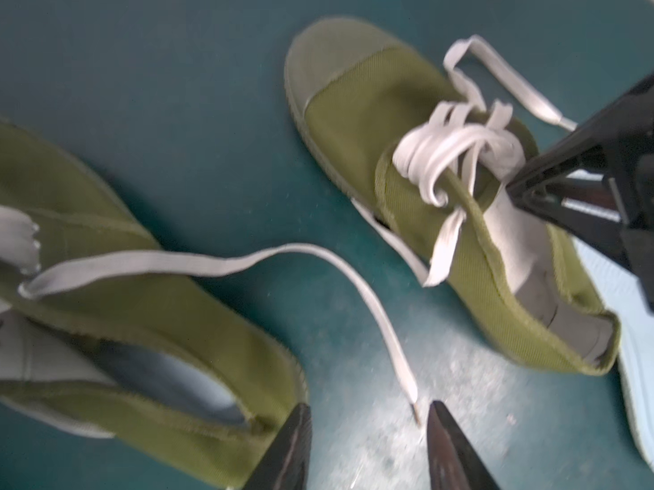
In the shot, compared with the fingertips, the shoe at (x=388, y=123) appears higher.
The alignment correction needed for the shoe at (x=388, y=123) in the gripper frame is 0.012 metres to the right and 0.074 metres up.
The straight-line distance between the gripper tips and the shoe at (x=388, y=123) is 0.147 metres.
